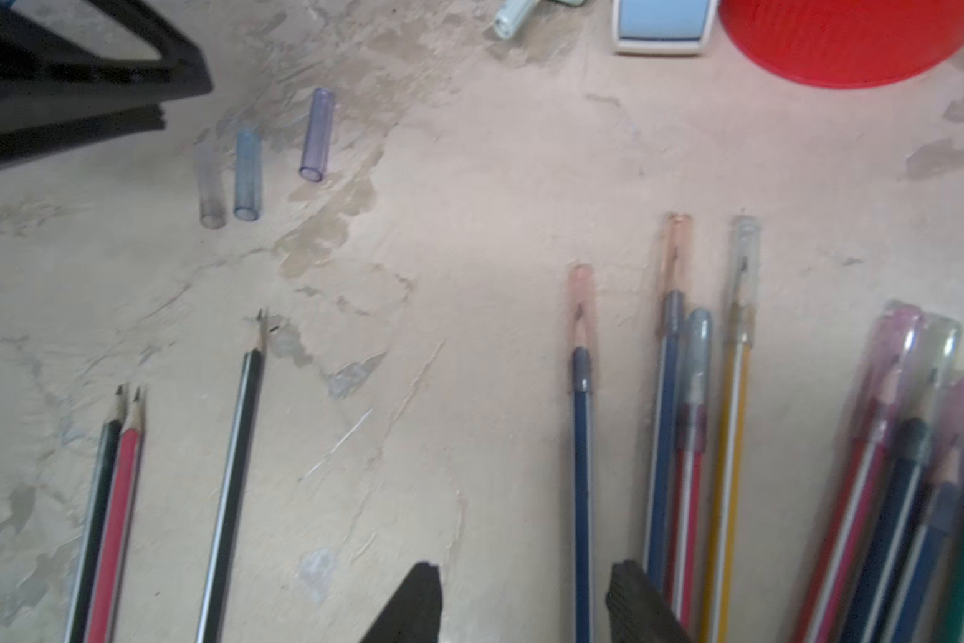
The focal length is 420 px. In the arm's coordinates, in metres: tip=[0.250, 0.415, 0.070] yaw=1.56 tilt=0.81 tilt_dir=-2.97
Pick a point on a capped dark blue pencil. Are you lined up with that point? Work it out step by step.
Capped dark blue pencil: at (582, 501)
Going straight down, the gripper lands at: (556, 564)
Gap right in the picture ≈ 0.011 m
Gap up in the picture ≈ 0.020 m
Picture right, in the arm's axes = (cos(yaw), sin(yaw)) = (cos(1.56), sin(1.56)) = (0.011, 1.000)
Picture up, in the arm's axes = (-sin(yaw), cos(yaw)) = (-1.000, 0.011)
Move = gap right * picture right + gap up * picture up = 0.011 * (0.011, 1.000) + 0.020 * (-1.000, 0.011) = (-0.020, 0.011) m
Target = tip + move = (0.250, 0.415) + (-0.020, 0.011) = (0.230, 0.426) m
Length of the move = sqrt((-0.020)^2 + 0.011^2) = 0.023 m
Lined up (within 0.02 m)? 0.023 >= 0.02, so no
